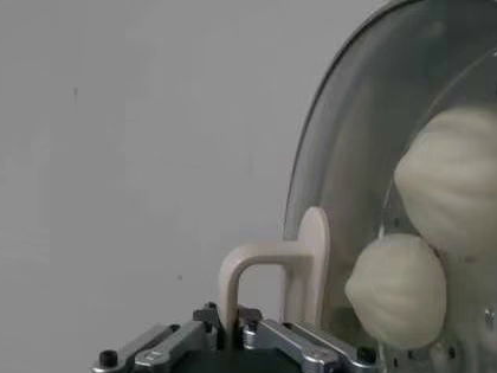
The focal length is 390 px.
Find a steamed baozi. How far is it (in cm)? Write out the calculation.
Location: (473, 178)
Opposite edges: (473, 105), (473, 255)
Size in the image = 255 − 105 = 150 px
True size ≈ 7.5 cm
Depth = focal length × true size / size in the image = 390 × 7.5 / 150 = 19.5 cm
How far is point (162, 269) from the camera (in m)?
0.503
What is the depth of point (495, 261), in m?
0.209
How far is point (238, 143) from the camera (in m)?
0.485
